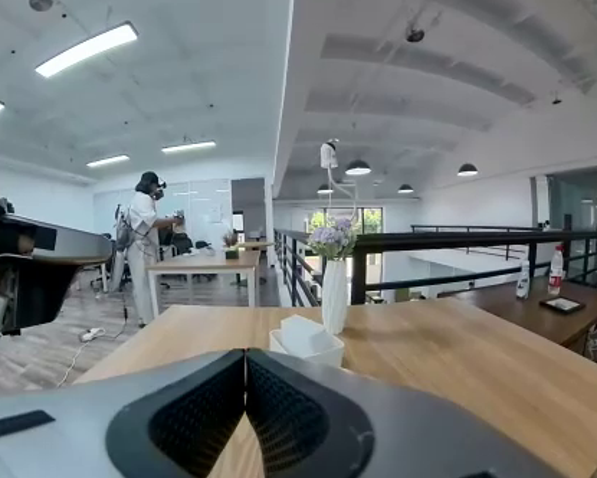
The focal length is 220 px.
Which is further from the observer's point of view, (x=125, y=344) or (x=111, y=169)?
(x=111, y=169)

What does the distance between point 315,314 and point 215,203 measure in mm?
4842

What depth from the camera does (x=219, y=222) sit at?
196.91 inches

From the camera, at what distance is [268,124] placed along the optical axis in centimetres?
497.0

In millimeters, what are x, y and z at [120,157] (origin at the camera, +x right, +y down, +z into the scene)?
(-3922, -1932, 3722)

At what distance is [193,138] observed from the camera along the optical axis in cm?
499.5

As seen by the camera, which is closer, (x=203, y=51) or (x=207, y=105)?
(x=203, y=51)

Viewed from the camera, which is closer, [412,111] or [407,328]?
[407,328]

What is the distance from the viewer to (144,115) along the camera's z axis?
139.92 inches

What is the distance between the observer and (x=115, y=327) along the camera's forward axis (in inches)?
69.07

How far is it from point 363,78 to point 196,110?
3.295 meters

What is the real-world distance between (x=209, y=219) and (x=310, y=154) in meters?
3.276

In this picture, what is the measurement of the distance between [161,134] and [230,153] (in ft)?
6.068

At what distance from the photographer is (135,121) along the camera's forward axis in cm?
364.3

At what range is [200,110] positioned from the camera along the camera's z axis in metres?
3.914

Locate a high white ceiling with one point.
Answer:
(478,15)

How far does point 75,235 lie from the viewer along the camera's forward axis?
0.118 metres

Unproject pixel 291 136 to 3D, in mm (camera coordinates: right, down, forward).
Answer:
(-52, -1223, 2491)
